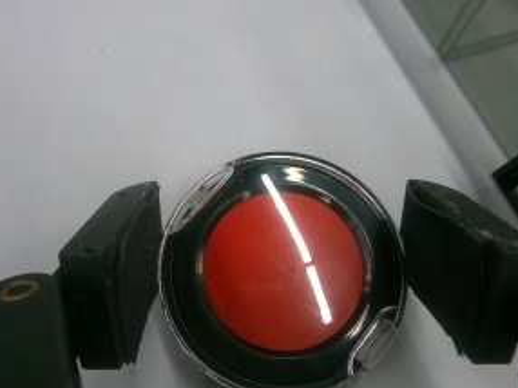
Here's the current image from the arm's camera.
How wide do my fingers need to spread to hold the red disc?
36mm.

